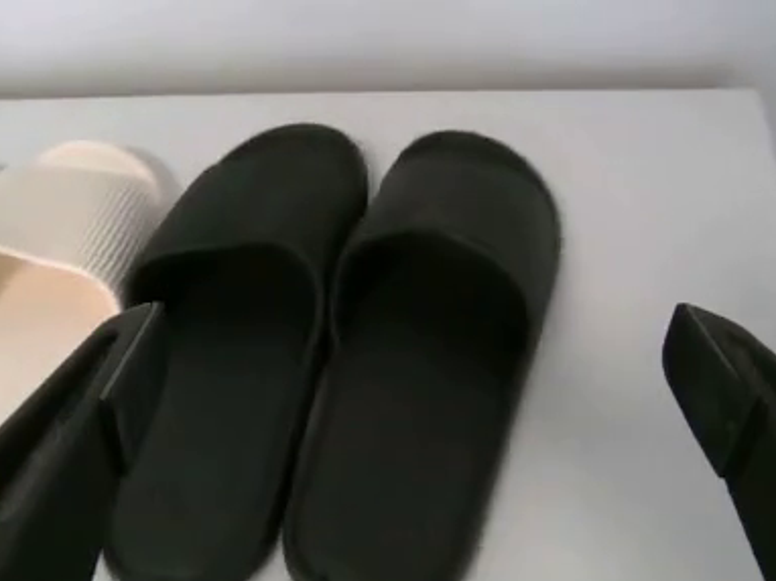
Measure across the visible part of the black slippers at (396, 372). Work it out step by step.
Actual size ≈ 8.8 cm
Edges: (328, 352), (514, 408)
Apparent size = √((514 - 328)² + (408 - 352)²) = 194 px
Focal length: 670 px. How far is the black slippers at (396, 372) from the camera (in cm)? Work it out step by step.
Depth = focal length × actual size / apparent size = 670 × 8.8 / 194 = 30.4 cm
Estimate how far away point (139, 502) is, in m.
0.286
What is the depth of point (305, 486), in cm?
28.6
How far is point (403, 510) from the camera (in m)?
0.277
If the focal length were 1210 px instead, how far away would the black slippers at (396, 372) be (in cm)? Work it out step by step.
Depth = focal length × actual size / apparent size = 1210 × 8.8 / 194 = 54.9 cm
